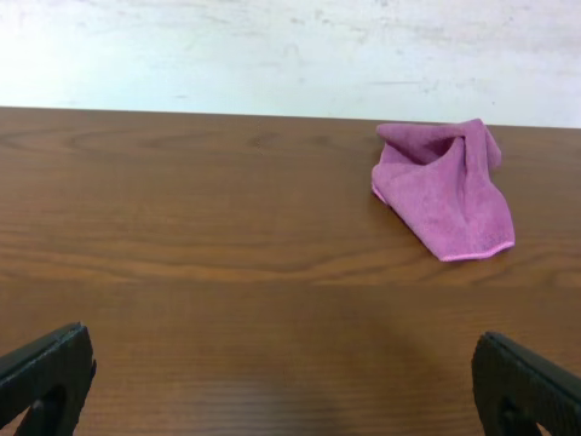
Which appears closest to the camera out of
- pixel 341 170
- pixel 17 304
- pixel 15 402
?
pixel 15 402

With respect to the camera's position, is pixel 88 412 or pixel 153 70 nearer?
pixel 88 412

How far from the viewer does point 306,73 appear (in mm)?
592

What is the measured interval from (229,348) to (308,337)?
58mm

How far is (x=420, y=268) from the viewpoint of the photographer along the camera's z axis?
35.9cm

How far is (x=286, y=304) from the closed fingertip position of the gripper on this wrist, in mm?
222

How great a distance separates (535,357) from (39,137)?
58.6 cm

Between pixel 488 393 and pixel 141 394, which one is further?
pixel 141 394

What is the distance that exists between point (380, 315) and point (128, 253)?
223 millimetres

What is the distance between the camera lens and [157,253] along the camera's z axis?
1.145 feet

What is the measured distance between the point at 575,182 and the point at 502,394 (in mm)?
532

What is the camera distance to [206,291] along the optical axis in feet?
1.045

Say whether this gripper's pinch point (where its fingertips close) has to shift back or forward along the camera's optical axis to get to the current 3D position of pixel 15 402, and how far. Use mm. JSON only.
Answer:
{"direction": "back", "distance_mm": 28}

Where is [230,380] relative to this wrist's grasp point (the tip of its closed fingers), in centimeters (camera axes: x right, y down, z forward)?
(-3.7, 7.3, 16.4)

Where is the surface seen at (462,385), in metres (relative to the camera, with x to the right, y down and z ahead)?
(0.117, 0.114, 0.269)

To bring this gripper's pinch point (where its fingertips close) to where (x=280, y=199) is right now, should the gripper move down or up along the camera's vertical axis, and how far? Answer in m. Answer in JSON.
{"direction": "up", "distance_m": 0.055}

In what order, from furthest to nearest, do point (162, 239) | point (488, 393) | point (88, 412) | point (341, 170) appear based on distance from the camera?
point (341, 170), point (162, 239), point (88, 412), point (488, 393)

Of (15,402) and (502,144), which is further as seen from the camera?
(502,144)

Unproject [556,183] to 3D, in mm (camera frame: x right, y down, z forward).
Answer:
(333, -43, 497)

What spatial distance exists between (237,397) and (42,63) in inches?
22.63

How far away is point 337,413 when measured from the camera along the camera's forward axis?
248 mm

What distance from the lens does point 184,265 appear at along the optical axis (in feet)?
1.112

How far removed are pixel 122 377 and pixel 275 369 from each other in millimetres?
101

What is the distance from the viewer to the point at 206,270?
337 mm

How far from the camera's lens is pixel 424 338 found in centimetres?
29.7

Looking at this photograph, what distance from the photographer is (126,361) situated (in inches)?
10.41

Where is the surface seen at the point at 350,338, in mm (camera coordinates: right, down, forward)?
(44, 89, 293)
